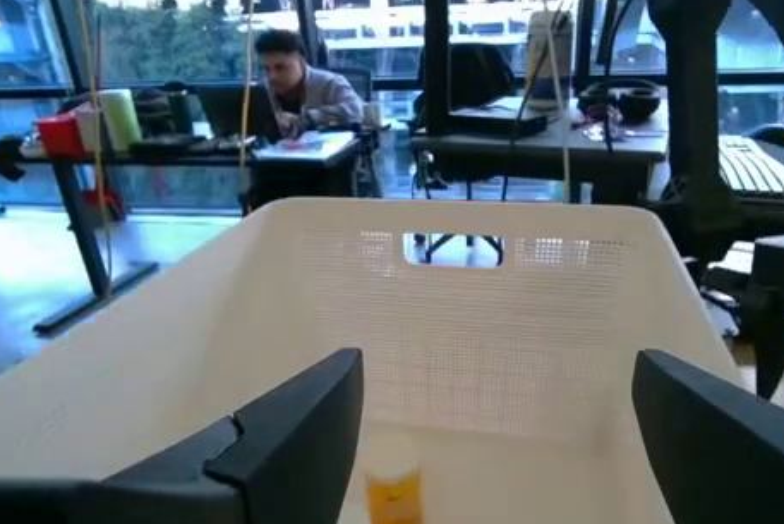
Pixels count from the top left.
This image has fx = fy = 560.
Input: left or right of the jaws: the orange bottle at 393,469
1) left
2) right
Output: 1
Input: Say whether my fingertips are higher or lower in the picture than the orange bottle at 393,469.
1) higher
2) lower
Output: 1
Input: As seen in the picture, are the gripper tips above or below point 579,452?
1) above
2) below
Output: 1
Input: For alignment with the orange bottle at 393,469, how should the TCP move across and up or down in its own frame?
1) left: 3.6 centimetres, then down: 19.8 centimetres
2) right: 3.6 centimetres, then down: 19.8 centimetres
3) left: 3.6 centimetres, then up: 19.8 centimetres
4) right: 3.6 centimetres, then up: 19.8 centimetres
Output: 1
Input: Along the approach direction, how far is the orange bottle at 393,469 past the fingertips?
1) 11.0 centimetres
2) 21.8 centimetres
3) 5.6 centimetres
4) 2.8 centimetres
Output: 2
